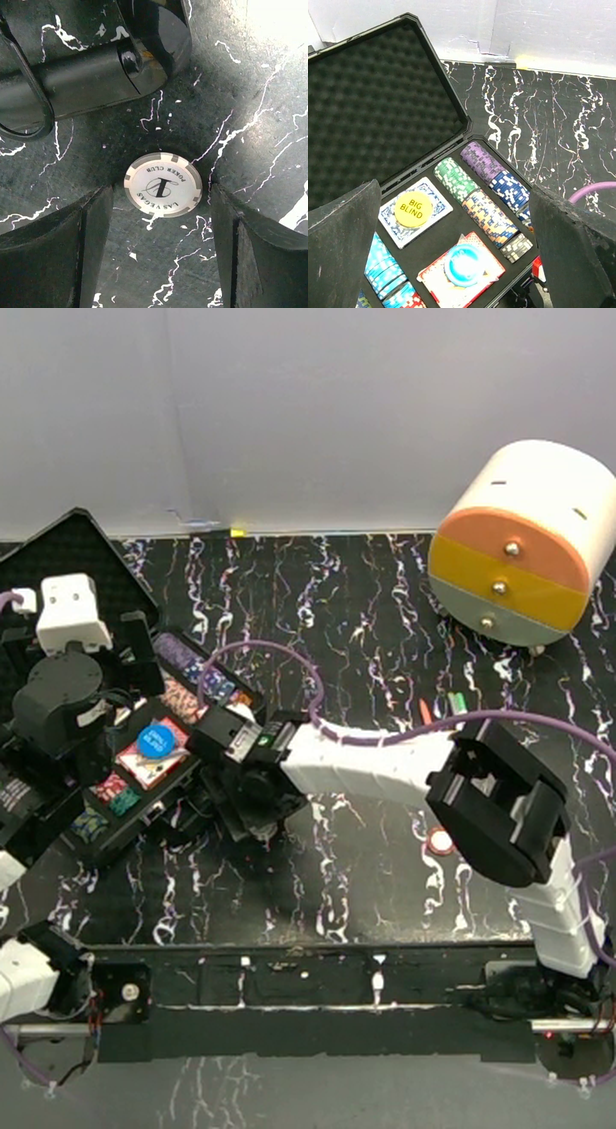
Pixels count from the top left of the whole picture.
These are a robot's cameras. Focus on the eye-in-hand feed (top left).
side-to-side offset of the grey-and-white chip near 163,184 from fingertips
0.2 centimeters right
